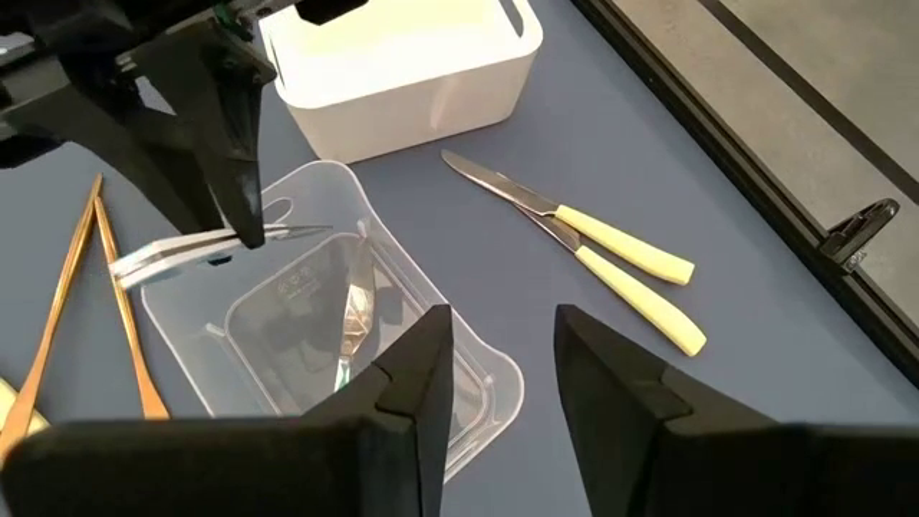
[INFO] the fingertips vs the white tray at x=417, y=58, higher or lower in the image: Lower.
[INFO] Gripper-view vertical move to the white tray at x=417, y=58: Up.
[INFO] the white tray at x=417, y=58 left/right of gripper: Left.
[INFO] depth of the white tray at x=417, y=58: 434 mm.
